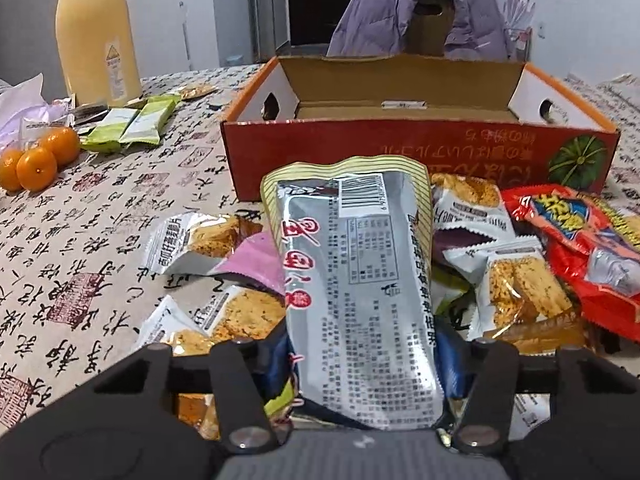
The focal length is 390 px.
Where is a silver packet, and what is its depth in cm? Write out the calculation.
Pixel: (362, 333)
Edges: (286, 312), (429, 295)
Span in the image = sqrt((429 - 286)^2 + (312 - 295)^2) = 144 px
Physical span: about 5.0 cm
Distance from the camera = focal length * physical span / span in the image = 390 * 5.0 / 144 = 13.5 cm
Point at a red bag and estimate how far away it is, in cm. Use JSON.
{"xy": [611, 279], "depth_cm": 18.9}
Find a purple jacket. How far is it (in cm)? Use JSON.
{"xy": [373, 26], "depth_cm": 113.3}
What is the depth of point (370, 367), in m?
0.12
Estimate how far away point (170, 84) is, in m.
0.65
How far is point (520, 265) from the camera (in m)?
0.19
